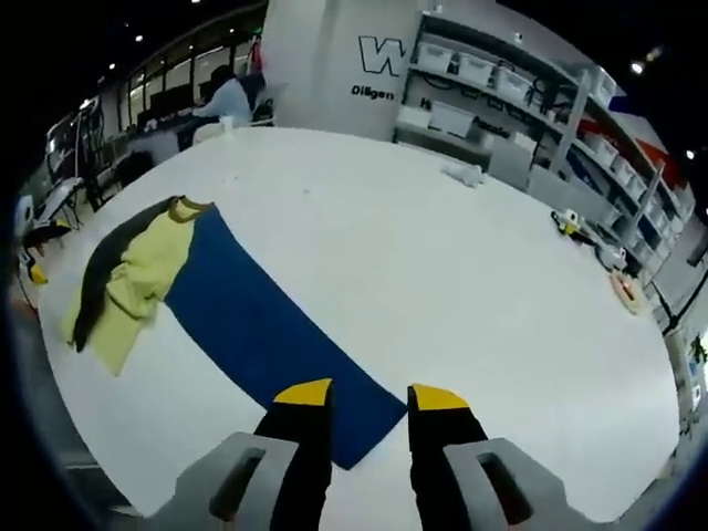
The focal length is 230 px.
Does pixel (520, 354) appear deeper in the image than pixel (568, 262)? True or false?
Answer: false
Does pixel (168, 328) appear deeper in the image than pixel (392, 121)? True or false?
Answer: false
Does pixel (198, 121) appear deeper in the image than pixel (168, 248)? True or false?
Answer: true
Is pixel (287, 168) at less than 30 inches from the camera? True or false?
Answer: true
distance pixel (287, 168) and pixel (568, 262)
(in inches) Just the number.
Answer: 31.9
